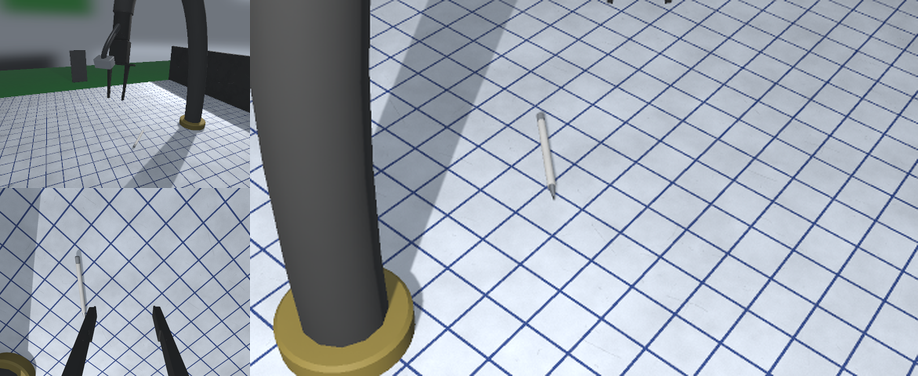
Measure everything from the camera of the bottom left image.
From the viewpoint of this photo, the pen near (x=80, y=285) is 9.6 in away.
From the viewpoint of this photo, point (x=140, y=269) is 9.6 in away.
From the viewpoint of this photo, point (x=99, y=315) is 10.6 in away.
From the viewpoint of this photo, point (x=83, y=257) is 9.4 in away.
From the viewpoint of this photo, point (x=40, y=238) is 9.1 in away.
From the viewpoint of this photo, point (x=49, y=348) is 11.3 in away.
